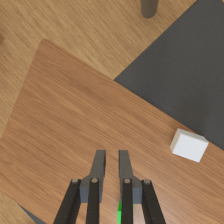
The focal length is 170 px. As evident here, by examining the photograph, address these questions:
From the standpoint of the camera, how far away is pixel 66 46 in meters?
1.10

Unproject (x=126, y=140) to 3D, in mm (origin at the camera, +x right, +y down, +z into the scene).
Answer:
(25, 49, 284)

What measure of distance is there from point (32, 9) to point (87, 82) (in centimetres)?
113.2

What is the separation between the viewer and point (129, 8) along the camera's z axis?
3.207ft

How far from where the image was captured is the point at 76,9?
1037 millimetres

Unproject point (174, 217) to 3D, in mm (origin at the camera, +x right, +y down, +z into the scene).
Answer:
(113, 190, 301)

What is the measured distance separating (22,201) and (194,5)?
0.48m

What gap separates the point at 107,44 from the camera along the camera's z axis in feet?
3.44

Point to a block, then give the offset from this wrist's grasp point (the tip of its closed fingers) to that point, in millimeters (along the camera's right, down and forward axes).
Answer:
[188,145], offset (110, 1, 65)

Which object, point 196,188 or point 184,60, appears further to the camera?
point 196,188

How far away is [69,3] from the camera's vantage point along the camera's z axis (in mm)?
1036

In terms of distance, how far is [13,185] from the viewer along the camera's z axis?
35.9cm

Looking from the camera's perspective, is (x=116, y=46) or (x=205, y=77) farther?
(x=116, y=46)

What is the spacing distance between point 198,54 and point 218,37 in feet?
0.10

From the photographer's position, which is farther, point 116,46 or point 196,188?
point 116,46

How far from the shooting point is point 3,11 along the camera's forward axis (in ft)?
3.71

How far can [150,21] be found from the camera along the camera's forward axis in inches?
38.33

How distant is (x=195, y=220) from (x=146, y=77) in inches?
10.40
